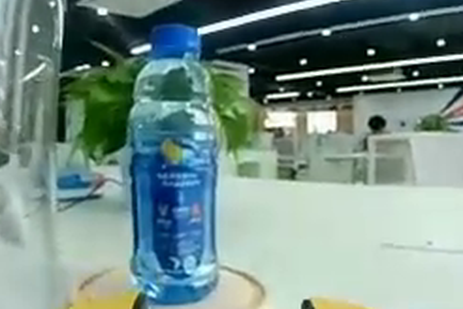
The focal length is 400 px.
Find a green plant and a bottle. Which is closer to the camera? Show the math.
Green plant: at (102, 91), depth ≈ 59.6 cm
Bottle: at (172, 123), depth ≈ 27.3 cm
Depths: 27.3 < 59.6
Closer: bottle
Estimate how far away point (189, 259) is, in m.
0.27
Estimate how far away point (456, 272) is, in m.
0.33
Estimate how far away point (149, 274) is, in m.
0.27
